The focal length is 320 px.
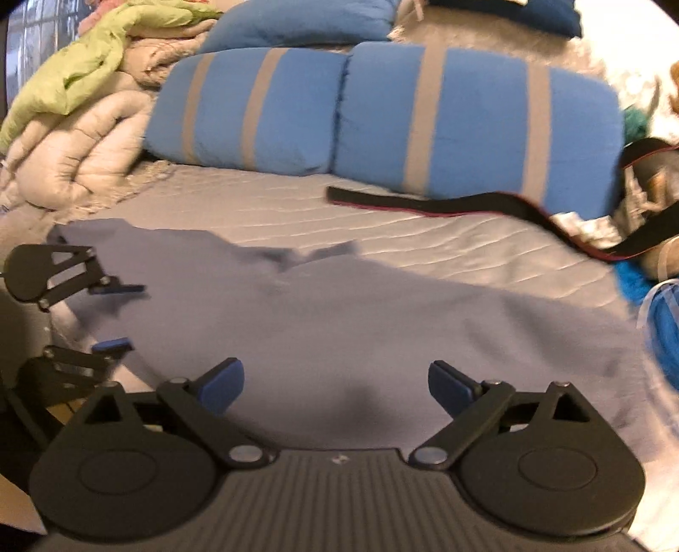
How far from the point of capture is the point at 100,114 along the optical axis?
563 millimetres

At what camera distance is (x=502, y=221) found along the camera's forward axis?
0.44m

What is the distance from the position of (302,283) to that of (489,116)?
0.45m

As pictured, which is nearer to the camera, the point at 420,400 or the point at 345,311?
the point at 420,400

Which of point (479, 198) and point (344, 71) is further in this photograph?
point (344, 71)

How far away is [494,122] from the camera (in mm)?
451

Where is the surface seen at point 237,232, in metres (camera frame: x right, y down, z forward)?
(-0.148, -0.083, 0.450)

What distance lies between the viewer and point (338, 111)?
60.8 cm

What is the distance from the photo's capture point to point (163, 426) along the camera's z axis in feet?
0.25

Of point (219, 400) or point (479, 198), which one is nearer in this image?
point (219, 400)

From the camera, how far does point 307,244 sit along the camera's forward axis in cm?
42.9

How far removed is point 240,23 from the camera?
65.1cm

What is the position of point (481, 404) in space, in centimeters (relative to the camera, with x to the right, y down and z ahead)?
(3.9, 3.2, 7.5)

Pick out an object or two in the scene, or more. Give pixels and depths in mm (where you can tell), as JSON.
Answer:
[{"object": "quilted light-grey bed cover", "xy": [382, 221], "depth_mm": 494}, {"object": "cream quilted comforter", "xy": [76, 140]}, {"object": "pale grey-lilac soft cloth garment", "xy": [339, 322], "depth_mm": 274}]

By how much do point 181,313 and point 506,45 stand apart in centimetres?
77.8

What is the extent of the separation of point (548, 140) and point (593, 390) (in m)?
0.44

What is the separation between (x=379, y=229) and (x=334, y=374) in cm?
29.3

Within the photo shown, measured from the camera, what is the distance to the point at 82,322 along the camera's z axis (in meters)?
0.28
